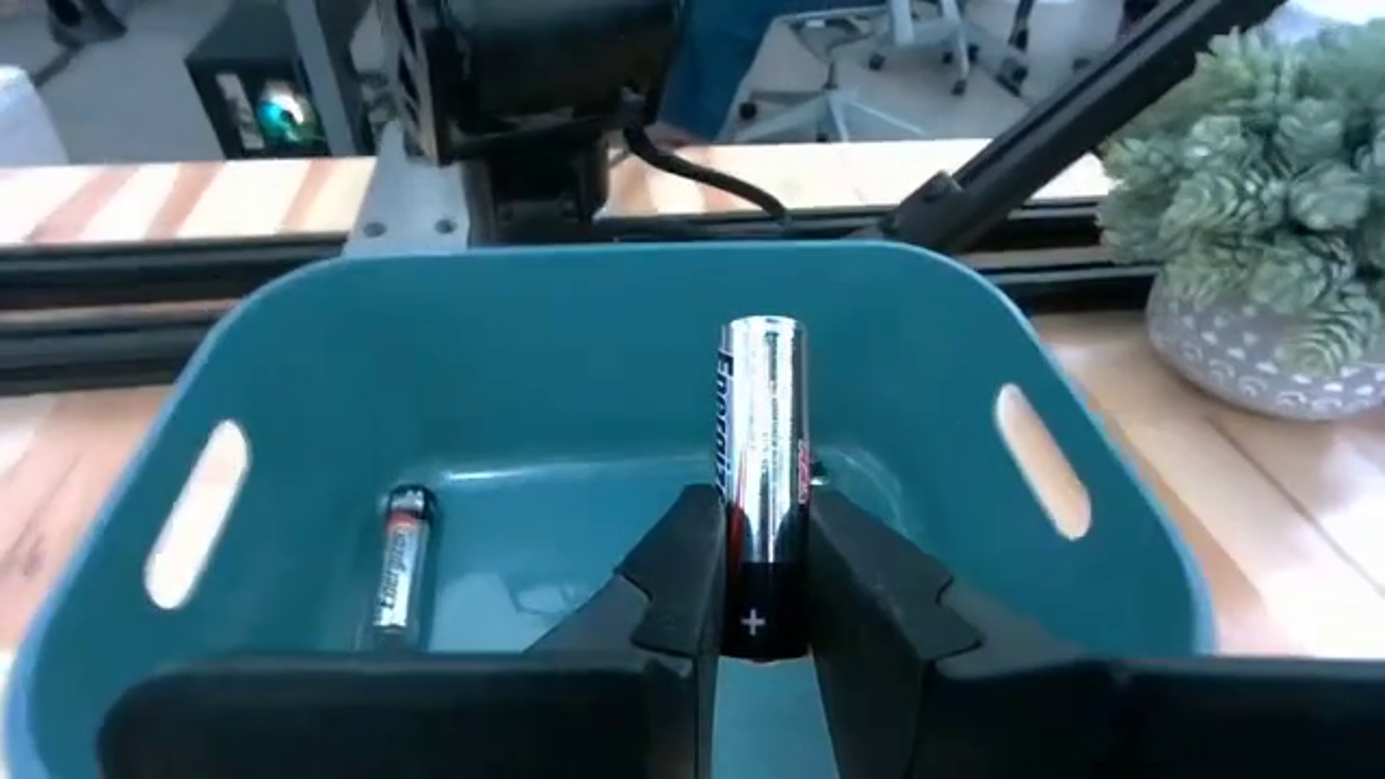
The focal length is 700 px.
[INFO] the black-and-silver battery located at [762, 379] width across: 1.3 centimeters.
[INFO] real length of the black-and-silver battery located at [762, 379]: 4.9 centimeters.
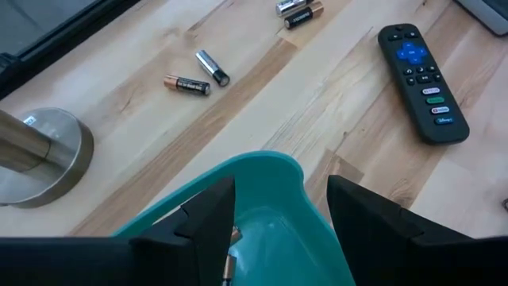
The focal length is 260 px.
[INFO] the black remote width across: 4.1 centimeters.
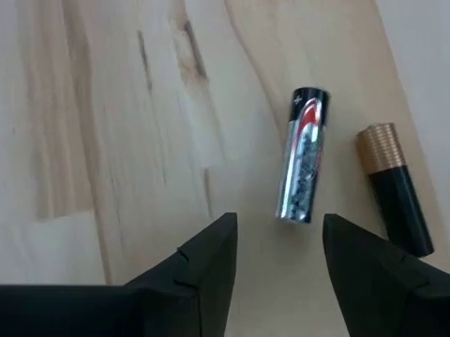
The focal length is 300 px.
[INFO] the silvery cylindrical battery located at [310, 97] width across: 1.3 centimeters.
